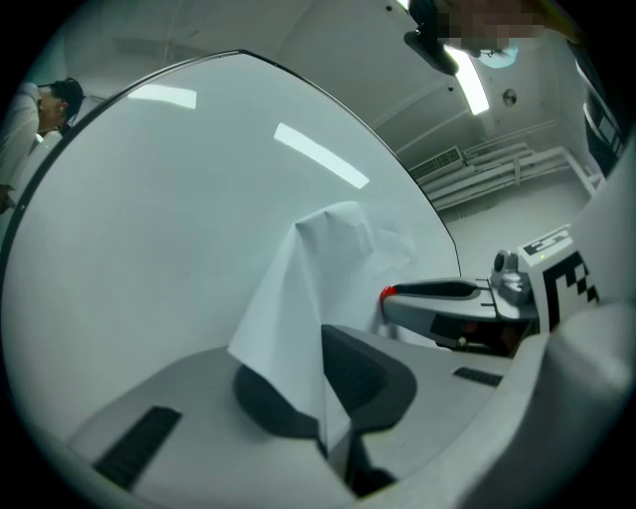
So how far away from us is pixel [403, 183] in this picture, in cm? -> About 33.0 cm.
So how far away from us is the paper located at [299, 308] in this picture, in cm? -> About 11.0 cm.
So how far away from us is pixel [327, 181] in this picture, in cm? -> About 15.8 cm.
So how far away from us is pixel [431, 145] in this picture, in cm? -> About 140.8 cm.
